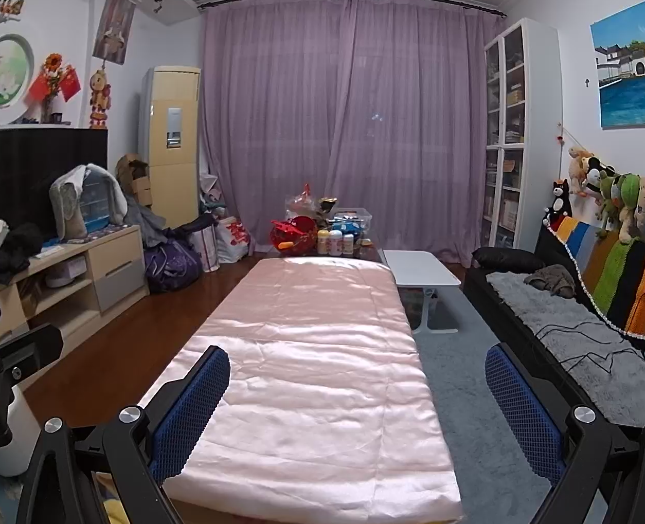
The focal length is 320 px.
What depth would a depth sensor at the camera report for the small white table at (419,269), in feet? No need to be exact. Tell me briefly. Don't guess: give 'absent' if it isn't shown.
I'd estimate 5 feet.

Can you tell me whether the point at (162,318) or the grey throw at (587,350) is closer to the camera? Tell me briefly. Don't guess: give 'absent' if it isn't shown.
The grey throw at (587,350), I think.

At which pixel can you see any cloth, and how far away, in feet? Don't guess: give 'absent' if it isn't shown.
(314,385), 2 feet

